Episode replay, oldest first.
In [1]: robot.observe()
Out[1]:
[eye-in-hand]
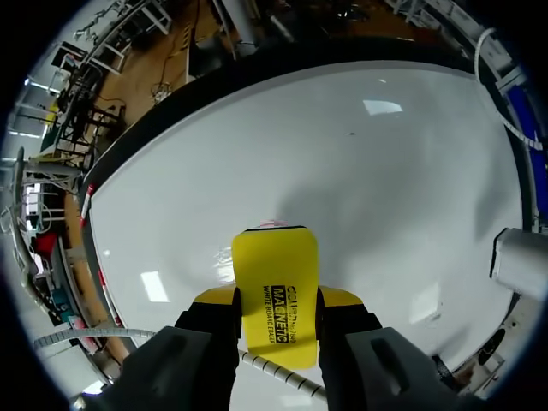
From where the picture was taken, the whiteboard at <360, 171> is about 6.0 inches away.
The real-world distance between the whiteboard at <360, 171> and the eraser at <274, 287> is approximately 4.9 inches.
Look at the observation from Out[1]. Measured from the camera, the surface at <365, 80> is 5.8 inches away.
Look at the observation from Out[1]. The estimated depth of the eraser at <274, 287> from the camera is 3.6 inches.
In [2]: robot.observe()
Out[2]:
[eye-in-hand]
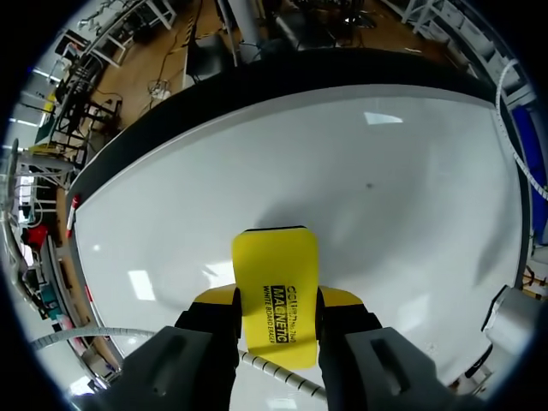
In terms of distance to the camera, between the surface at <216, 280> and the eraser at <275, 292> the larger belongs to the surface at <216, 280>.
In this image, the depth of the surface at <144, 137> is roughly 6.2 inches.
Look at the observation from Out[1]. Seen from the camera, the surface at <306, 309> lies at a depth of 3.5 inches.
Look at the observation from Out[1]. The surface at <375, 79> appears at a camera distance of 5.7 inches.
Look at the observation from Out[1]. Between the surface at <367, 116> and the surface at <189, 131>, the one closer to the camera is the surface at <367, 116>.
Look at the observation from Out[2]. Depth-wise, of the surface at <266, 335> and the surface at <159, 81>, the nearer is the surface at <266, 335>.
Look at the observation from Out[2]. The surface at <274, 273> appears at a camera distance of 3.6 inches.
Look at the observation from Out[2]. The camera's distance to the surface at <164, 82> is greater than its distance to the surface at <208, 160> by 33.0 inches.
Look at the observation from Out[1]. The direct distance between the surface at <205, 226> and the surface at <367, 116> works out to 8.0 inches.
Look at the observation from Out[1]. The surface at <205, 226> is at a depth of 7.0 inches.
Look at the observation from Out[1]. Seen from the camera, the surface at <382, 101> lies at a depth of 5.7 inches.
